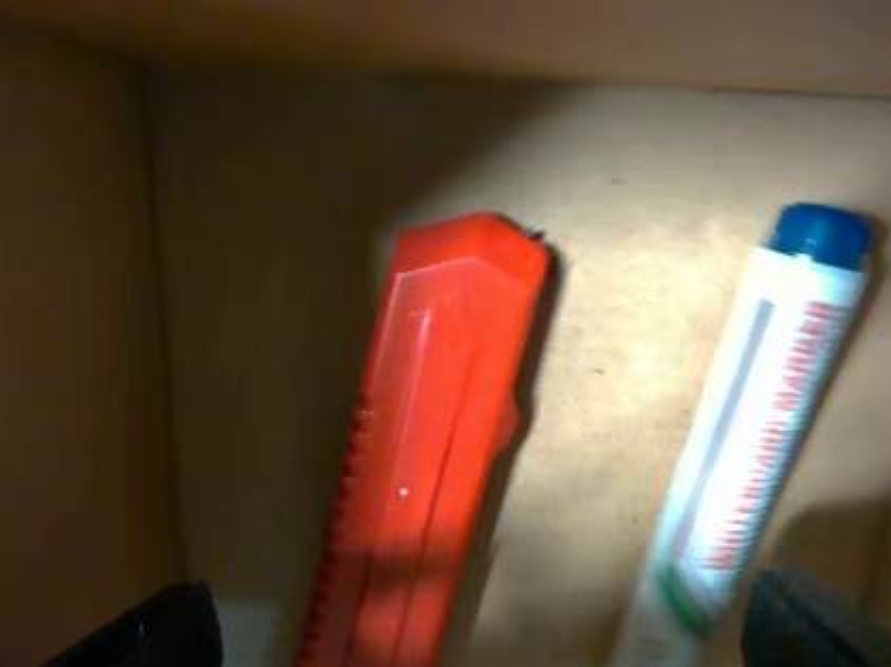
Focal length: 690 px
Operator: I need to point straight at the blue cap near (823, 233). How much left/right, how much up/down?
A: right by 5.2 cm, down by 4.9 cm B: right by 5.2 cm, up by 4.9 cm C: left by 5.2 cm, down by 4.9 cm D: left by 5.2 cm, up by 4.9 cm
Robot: B
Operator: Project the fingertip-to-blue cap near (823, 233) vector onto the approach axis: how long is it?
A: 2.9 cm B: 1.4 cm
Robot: A
